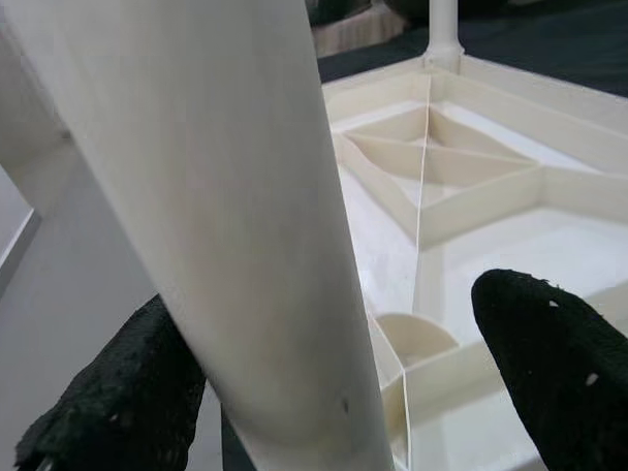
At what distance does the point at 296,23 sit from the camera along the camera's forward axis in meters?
0.058

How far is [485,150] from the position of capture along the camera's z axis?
346 mm

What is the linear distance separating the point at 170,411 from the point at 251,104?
0.168 feet

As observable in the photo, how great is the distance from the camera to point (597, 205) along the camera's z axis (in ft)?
0.888

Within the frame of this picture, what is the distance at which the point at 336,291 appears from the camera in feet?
0.232

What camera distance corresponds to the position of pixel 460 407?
171 millimetres

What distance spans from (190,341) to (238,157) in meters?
0.035

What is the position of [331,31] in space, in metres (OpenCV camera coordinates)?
(0.042, -0.501, 1.027)

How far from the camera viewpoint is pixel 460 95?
0.471 meters

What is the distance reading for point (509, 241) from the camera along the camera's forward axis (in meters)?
0.268

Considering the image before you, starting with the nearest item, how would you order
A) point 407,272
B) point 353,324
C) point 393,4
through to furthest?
point 353,324
point 407,272
point 393,4

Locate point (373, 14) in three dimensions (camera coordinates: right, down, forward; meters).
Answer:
(0.143, -0.532, 1.005)

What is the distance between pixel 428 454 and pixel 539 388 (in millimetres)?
102

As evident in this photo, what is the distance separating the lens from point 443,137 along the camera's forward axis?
15.57 inches

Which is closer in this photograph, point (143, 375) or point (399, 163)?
point (143, 375)

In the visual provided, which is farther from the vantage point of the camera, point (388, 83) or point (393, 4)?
point (393, 4)

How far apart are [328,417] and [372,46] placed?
76.6 cm

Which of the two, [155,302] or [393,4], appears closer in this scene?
[155,302]

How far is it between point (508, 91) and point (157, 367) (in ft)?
1.572

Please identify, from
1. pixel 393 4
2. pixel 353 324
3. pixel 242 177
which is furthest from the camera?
pixel 393 4

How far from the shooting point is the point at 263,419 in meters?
0.077

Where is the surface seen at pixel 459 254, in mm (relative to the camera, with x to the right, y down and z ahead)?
(92, 12, 265)

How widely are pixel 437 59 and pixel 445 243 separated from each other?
13.66 inches
